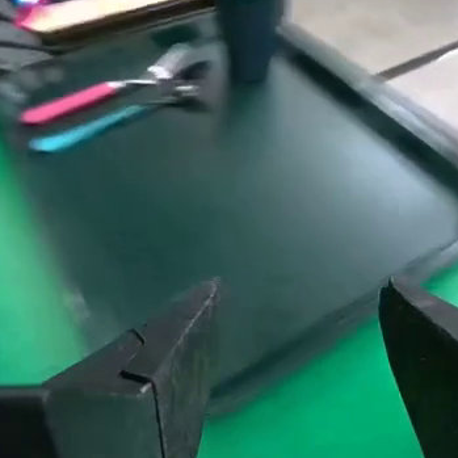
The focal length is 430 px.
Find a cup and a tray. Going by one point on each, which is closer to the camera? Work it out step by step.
Cup: pixel (248, 51), depth ≈ 46.9 cm
Tray: pixel (294, 193), depth ≈ 39.7 cm
Compare the depths: 39.7 < 46.9
Answer: tray
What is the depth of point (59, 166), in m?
0.424
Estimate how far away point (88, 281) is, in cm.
33.6
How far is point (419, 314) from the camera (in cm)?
8.2
